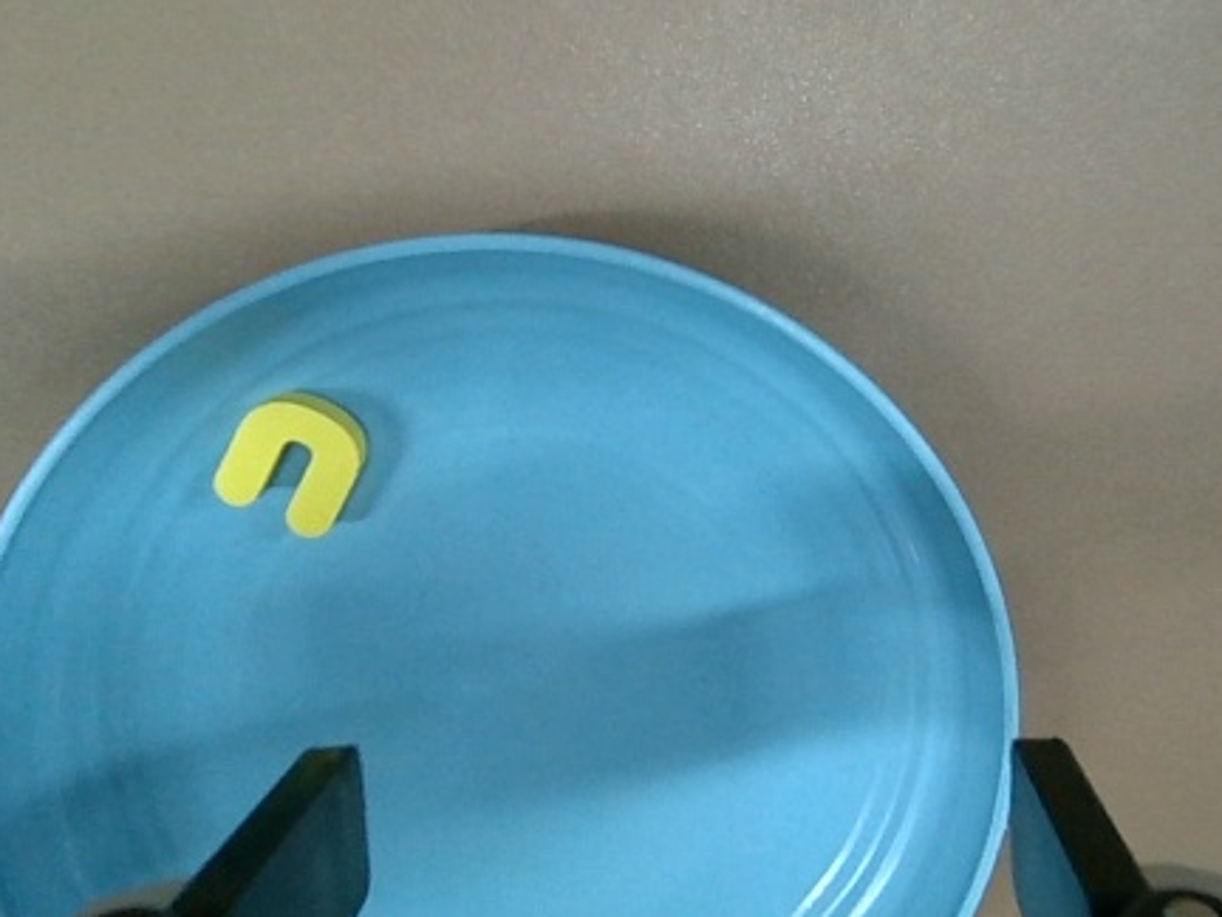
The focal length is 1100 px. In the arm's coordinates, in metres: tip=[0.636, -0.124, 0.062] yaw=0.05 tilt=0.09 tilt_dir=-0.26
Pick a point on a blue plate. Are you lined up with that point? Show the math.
Blue plate: at (646, 615)
Where the gripper would land: (679, 604)
Error right in the image ≈ -0.007 m
Error up in the image ≈ -0.003 m
Image right, in the arm's axes = (cos(yaw), sin(yaw)) = (cos(0.05), sin(0.05)) = (0.999, 0.050)
Image up, in the arm's axes = (-sin(yaw), cos(yaw)) = (-0.050, 0.999)
Move = error right × image right + error up × image up = -0.007 × (0.999, 0.050) + (-0.003) × (-0.050, 0.999) = (-0.007, -0.003) m
Target = tip + move = (0.636, -0.124) + (-0.007, -0.003) = (0.629, -0.127) m
Distance to move = √((-0.007)² + (-0.003)²) = 0.008 m
Lined up (within 0.02 m)? 0.008 < 0.02, so yes
